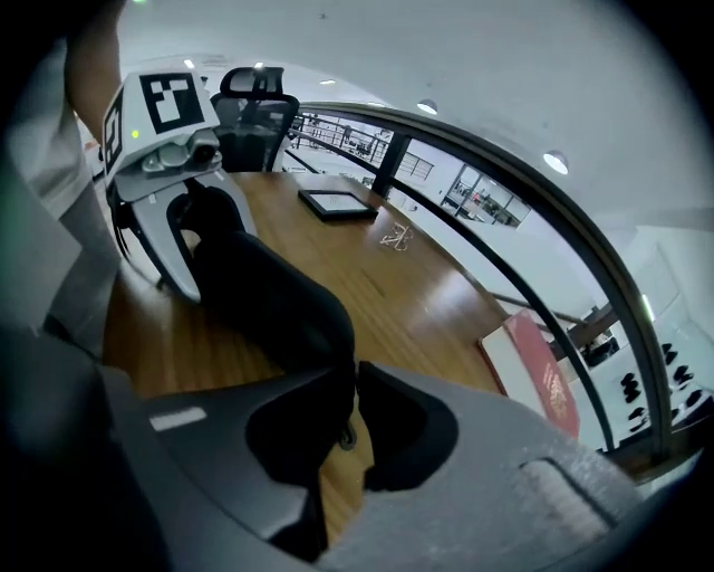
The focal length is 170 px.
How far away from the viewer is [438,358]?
0.18 m

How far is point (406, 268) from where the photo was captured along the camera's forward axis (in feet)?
0.93

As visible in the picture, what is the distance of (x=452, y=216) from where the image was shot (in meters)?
0.44

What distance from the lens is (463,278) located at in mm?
337

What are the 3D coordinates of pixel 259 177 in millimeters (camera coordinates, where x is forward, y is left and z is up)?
(361, 255, 267)

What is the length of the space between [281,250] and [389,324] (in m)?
0.17

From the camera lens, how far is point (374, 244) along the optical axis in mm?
301

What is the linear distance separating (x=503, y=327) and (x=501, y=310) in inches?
7.08

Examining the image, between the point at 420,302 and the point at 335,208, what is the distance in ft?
0.79

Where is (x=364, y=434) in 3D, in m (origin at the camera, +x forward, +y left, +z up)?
(0.111, -0.006, -0.129)

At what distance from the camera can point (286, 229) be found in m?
0.25

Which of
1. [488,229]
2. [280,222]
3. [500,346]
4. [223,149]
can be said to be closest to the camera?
[500,346]

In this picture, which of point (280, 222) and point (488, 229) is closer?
point (280, 222)

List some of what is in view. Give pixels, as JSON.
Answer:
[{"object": "case", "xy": [269, 297]}, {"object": "small ring", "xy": [348, 438]}]

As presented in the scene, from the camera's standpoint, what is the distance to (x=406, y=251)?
1.057ft

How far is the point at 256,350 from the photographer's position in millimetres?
128

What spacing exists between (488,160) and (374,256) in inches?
15.37

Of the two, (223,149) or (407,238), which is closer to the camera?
(407,238)
